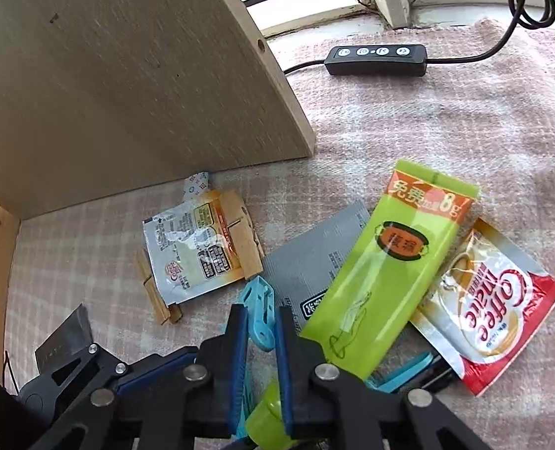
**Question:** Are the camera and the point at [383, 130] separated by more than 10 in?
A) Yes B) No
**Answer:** B) No

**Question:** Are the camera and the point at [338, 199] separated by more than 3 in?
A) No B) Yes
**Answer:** B) Yes

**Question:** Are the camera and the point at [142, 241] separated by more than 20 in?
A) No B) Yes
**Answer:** A) No

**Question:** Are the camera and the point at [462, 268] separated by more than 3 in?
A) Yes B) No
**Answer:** A) Yes

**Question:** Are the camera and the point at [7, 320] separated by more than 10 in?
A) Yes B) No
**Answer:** A) Yes

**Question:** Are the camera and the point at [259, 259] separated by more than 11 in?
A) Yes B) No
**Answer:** B) No

